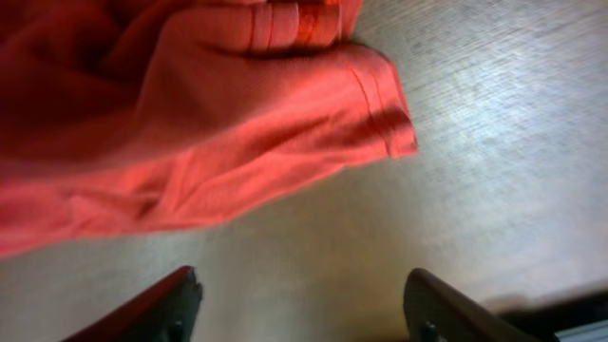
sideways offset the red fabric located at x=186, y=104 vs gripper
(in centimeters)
3.5cm to the left or so.
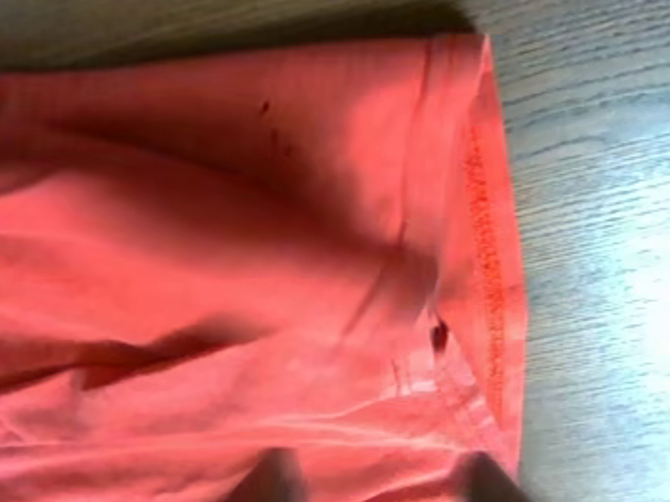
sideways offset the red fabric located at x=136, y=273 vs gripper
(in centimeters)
7.9cm to the left or so.
